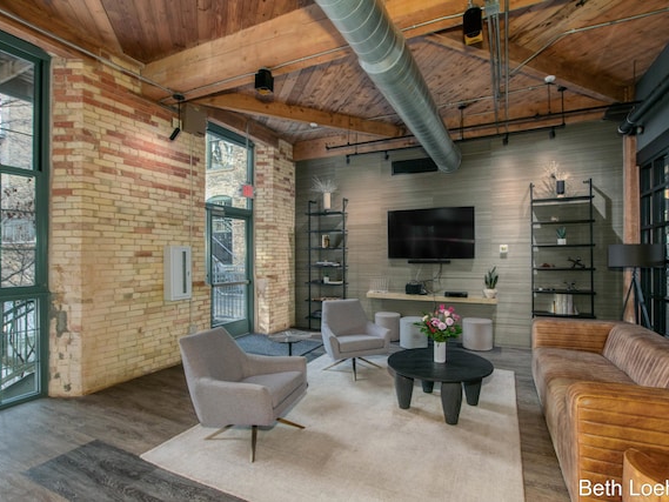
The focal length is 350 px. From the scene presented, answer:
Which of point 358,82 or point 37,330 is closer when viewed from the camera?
point 37,330

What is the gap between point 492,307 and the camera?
5.43m

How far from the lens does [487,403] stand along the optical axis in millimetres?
3248

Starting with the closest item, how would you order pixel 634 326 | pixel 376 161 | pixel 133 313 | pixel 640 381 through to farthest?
pixel 640 381
pixel 634 326
pixel 133 313
pixel 376 161

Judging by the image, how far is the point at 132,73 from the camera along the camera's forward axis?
12.9 feet

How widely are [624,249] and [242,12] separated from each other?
4499 mm

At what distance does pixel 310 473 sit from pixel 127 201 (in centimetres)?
347

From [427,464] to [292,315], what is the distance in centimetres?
482

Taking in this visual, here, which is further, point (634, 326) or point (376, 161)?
point (376, 161)

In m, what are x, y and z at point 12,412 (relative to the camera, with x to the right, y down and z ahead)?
(-2.93, 1.47, 3.31)

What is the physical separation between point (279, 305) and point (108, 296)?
3071 mm

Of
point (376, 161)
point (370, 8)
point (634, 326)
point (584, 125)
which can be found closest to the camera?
point (370, 8)

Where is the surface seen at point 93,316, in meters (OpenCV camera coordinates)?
(-2.51, 0.69, 3.76)

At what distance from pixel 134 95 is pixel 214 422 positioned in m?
3.73

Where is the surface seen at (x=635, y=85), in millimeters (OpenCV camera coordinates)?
(4000, -2202, 4458)

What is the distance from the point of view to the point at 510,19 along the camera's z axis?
10.3 feet

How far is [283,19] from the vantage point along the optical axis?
3.32 m

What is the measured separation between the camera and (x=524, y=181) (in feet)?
17.3

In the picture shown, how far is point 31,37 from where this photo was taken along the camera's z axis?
10.9 feet

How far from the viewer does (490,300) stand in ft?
16.8

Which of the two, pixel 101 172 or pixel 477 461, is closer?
pixel 477 461

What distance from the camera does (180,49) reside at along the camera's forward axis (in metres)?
4.00

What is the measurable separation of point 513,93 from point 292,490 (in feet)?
17.0
